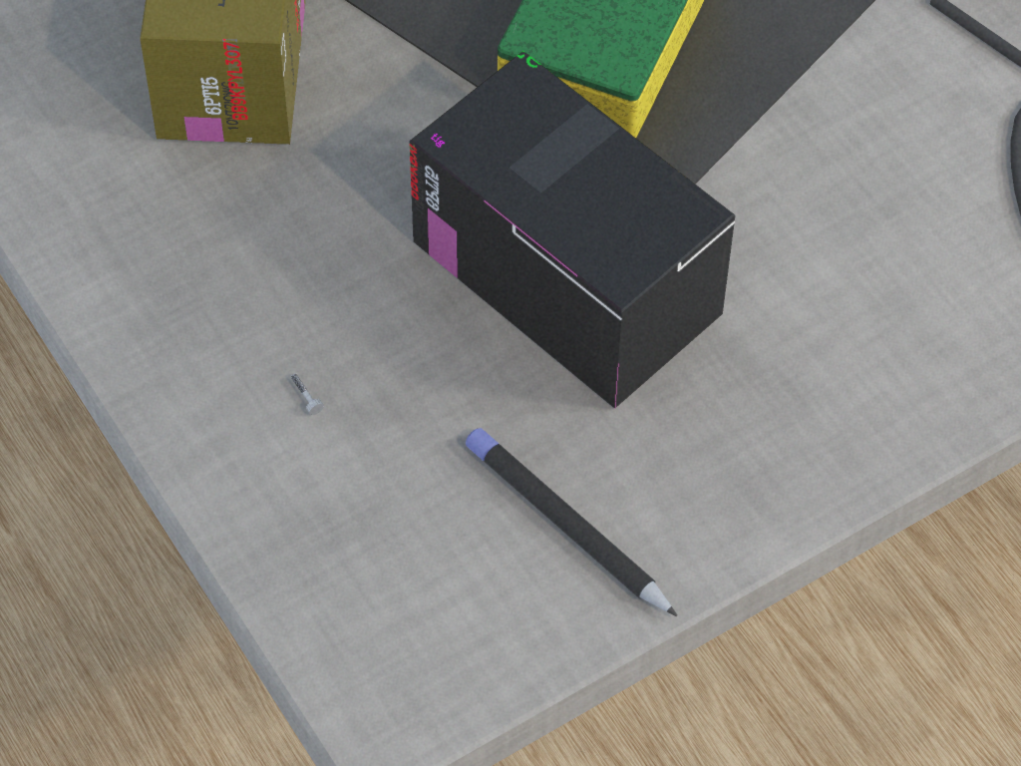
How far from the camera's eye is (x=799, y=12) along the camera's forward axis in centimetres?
130.7

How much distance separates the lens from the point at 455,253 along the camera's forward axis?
1.21 meters

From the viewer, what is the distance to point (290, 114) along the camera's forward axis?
1.26m

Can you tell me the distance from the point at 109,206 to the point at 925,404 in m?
0.37

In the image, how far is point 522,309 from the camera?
3.928 feet

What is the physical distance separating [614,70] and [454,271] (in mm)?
116

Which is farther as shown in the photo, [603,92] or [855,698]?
[855,698]

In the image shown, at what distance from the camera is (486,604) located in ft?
3.75

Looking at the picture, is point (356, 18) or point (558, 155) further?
point (356, 18)

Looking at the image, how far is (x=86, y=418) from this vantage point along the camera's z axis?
204.7 centimetres

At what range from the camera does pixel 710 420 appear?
3.905 ft

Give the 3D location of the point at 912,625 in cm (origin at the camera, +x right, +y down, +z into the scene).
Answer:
(28.2, 17.0, 196.1)

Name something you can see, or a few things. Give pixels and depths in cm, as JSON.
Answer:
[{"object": "box", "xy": [569, 227], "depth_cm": 115.1}]

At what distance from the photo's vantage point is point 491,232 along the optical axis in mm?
1172

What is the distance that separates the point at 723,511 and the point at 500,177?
16.7cm

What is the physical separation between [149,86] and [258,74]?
5.0 cm

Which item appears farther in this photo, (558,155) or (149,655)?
(149,655)

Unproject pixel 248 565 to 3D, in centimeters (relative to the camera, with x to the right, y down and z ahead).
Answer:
(-10.8, 7.5, 115.2)
